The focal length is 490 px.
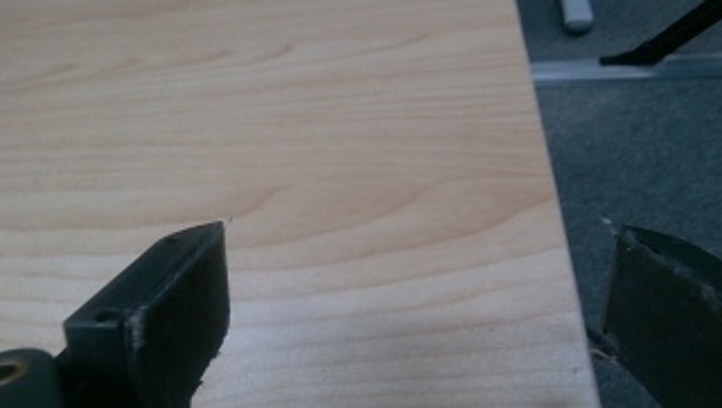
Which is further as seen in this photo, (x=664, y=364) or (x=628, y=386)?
(x=628, y=386)

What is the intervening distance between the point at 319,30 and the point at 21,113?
0.491 feet

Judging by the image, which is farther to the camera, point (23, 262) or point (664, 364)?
point (23, 262)

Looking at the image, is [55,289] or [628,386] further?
[628,386]

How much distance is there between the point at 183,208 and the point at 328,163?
0.054 metres

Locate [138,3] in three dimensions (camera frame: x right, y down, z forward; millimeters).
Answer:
(-137, -124, 310)

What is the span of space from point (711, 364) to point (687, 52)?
140.2 centimetres

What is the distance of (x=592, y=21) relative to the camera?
1.324 metres

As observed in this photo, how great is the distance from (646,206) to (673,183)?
8.5cm

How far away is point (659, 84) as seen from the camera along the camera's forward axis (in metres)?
1.156

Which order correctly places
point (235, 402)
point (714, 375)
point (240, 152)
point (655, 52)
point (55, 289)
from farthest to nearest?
point (655, 52), point (240, 152), point (55, 289), point (235, 402), point (714, 375)

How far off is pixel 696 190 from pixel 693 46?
48.5 centimetres

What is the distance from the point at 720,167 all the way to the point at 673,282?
1.110m

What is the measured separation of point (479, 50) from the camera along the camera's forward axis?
220mm

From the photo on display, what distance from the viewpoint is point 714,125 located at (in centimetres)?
103.9

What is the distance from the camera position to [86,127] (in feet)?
0.729

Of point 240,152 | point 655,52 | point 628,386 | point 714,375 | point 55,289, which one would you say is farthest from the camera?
point 655,52

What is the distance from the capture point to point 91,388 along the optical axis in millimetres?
65

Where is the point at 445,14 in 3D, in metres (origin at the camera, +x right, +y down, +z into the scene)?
(0.042, -0.093, 0.246)

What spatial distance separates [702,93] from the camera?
1.109 m

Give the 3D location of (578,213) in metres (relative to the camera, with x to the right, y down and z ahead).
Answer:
(0.418, 0.018, 0.935)

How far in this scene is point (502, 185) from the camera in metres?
0.163

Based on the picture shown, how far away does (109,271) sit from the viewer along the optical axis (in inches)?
6.35
